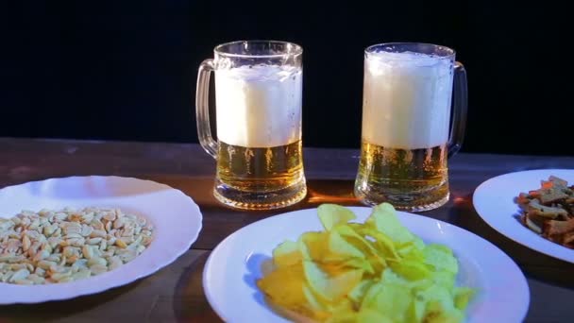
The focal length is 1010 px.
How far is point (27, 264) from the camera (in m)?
0.79
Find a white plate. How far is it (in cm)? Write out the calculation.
Pixel: (509, 211)
Opposite edges: (490, 178), (569, 262)
Span in the image = sqrt((569 - 490)^2 + (262 - 178)^2) = 115 px
Physical span ≈ 10.1 cm
Depth = focal length * physical span / span in the image = 1010 * 10.1 / 115 = 88.7 cm
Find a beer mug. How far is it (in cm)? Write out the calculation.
Pixel: (254, 122)
Opposite edges: (248, 41), (260, 209)
Span in the image = sqrt((260 - 248)^2 + (209 - 41)^2) = 168 px
Physical span ≈ 15.0 cm
Depth = focal length * physical span / span in the image = 1010 * 15.0 / 168 = 90.2 cm
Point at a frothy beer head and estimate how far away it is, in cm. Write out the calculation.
Pixel: (406, 99)
Opposite edges: (404, 148), (409, 52)
Span in the image = sqrt((409 - 404)^2 + (148 - 52)^2) = 96 px
Physical span ≈ 8.4 cm
Depth = focal length * physical span / span in the image = 1010 * 8.4 / 96 = 88.4 cm
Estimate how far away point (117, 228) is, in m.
0.85
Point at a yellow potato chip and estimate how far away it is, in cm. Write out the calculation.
Pixel: (330, 281)
Opposite edges: (305, 277), (355, 285)
Span in the image = sqrt((355 - 305)^2 + (285 - 277)^2) = 51 px
Physical span ≈ 3.6 cm
Depth = focal length * physical span / span in the image = 1010 * 3.6 / 51 = 71.3 cm
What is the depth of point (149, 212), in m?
0.88
